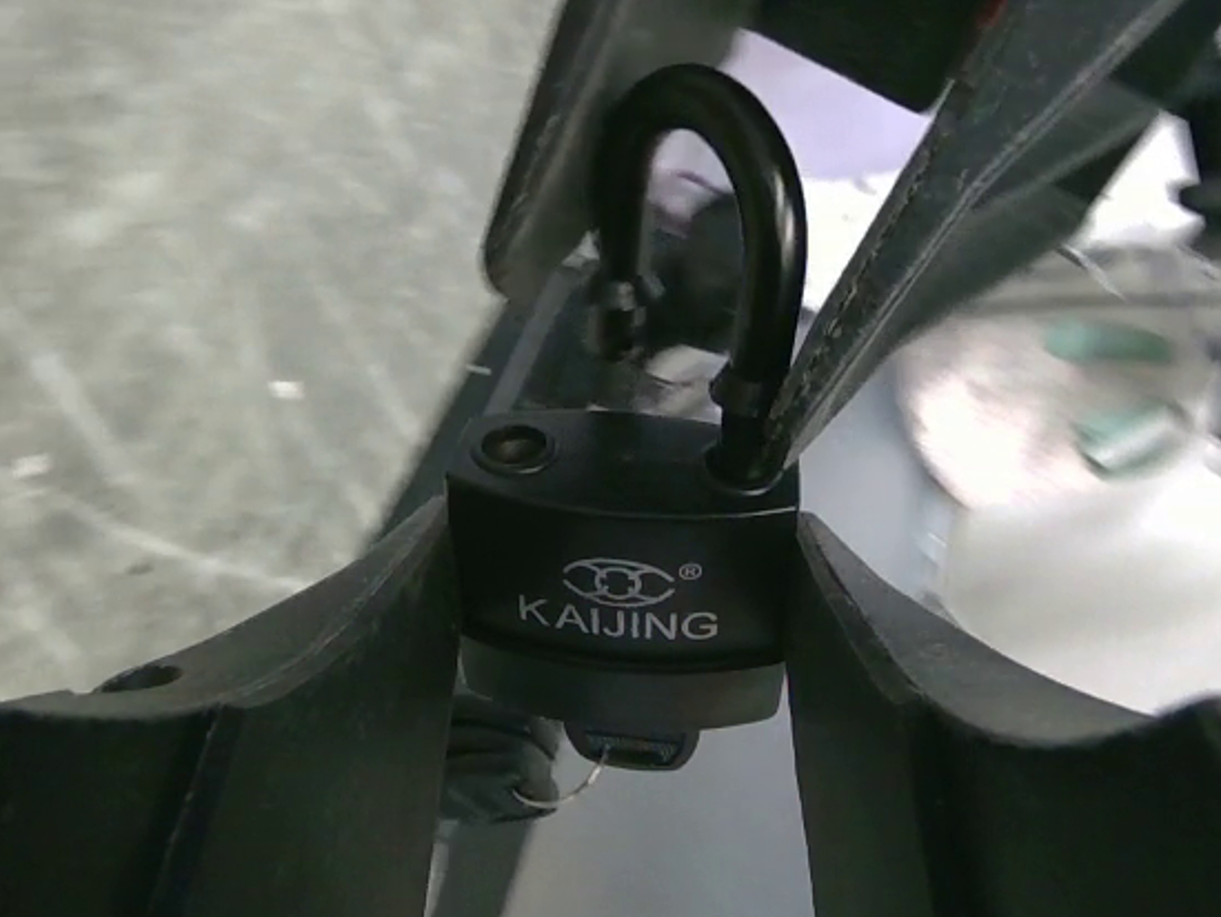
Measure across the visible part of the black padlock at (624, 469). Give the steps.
Physical size ≈ 10.1 cm
Endpoints: (618, 737), (633, 87)
Size in pixels = √((633 - 618)² + (737 - 87)²) = 650 px
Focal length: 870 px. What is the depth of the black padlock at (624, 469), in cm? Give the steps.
Distance = focal length · physical size / size in pixels = 870 · 10.1 / 650 = 13.5 cm
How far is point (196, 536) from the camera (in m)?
0.363
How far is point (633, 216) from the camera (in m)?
0.135
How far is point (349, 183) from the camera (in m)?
0.453
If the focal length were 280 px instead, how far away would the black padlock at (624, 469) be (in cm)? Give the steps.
Distance = focal length · physical size / size in pixels = 280 · 10.1 / 650 = 4.4 cm
